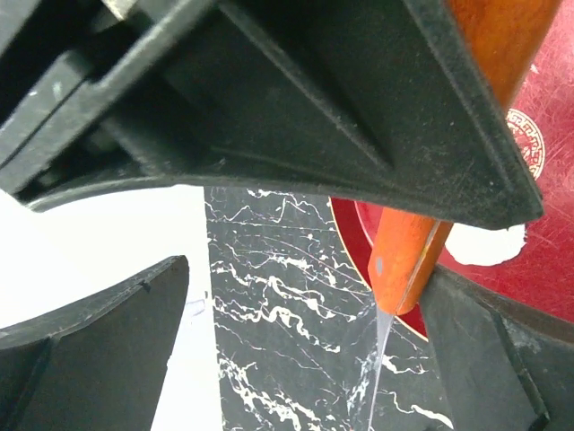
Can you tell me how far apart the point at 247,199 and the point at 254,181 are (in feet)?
1.50

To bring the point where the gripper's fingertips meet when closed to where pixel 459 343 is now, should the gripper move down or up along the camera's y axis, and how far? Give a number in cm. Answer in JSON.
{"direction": "down", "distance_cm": 1.7}

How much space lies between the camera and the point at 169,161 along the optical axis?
0.08 meters

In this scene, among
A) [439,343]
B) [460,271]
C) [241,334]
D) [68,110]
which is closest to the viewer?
[68,110]

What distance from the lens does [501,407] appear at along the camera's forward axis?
0.08 m

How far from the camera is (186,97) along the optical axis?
0.264ft

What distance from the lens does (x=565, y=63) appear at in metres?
0.23

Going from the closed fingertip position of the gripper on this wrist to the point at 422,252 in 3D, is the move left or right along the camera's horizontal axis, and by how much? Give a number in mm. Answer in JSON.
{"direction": "right", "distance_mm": 34}

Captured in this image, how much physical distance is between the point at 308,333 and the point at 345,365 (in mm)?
62

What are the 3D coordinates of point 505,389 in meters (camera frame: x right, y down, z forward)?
(0.048, 0.038, 0.082)

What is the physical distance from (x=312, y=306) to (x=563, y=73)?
32.9 cm

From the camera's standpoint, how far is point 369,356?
1.285 ft

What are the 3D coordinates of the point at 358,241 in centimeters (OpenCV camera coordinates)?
(6.9, 2.5, 37.3)

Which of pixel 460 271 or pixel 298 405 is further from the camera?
pixel 298 405

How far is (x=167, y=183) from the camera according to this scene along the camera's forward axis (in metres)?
0.09

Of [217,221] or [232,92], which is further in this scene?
[217,221]

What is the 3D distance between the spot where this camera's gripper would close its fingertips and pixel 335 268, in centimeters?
27.6

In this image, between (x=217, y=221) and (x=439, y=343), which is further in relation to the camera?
(x=217, y=221)

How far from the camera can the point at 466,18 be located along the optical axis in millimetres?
64

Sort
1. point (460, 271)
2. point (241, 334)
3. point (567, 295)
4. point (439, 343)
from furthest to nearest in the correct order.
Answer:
point (241, 334)
point (460, 271)
point (567, 295)
point (439, 343)

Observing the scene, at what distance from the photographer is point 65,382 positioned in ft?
0.25

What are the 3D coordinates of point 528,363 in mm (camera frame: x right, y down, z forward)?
(48, 29, 73)

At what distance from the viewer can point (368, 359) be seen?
0.39m

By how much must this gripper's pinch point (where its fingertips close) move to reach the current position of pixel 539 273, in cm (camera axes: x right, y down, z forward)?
(16.9, 2.1, 10.7)

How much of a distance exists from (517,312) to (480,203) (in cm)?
2.8
